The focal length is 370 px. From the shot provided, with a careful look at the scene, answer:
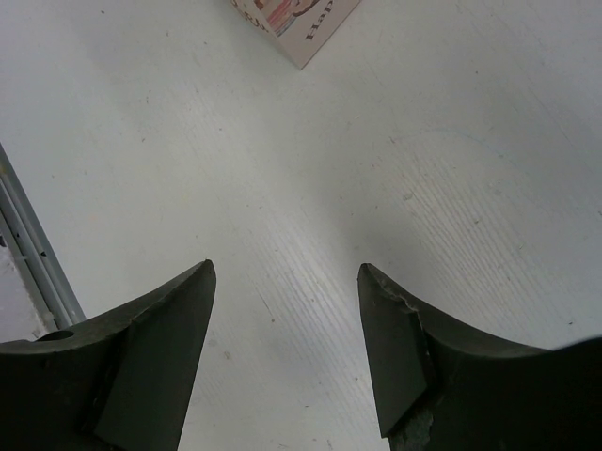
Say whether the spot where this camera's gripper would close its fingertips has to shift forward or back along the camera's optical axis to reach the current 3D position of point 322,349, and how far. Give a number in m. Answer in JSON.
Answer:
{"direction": "forward", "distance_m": 0.117}

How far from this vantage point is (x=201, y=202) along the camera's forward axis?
11.52 inches

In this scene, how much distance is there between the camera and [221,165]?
288 mm

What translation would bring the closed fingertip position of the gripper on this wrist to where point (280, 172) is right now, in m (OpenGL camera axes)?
(-0.009, 0.060, -0.125)

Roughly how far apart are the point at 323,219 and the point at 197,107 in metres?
0.137

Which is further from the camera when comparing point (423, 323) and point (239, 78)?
point (239, 78)

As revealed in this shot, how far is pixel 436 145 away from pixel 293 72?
11.6 centimetres

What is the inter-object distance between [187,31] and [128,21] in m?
0.061

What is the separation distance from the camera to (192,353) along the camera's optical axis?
12.2 cm

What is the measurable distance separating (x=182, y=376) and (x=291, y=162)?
0.620ft

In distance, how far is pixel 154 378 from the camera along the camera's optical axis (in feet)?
0.299

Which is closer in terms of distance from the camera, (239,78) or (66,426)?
(66,426)

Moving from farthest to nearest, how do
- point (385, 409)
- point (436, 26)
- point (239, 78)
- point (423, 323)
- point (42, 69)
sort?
point (42, 69)
point (239, 78)
point (436, 26)
point (385, 409)
point (423, 323)

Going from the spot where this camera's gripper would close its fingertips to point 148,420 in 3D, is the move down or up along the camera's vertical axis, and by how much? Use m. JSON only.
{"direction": "down", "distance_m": 0.029}

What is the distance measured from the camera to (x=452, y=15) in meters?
0.242

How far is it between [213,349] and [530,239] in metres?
0.239

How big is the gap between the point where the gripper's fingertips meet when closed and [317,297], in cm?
12.3

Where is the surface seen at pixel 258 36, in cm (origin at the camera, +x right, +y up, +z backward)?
(-3.3, 14.9, -28.0)

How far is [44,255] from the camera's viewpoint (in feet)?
1.111

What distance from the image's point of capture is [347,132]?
0.857 feet

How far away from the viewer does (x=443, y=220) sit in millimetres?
244

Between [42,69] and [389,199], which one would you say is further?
[42,69]

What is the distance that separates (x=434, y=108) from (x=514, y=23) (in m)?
0.070

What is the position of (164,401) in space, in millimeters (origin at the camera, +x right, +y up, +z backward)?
(-36, -45, -97)

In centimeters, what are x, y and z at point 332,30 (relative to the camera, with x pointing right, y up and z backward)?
(2.2, 14.2, -25.9)

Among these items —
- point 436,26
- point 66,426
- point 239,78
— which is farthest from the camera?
point 239,78

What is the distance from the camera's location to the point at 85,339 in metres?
0.072
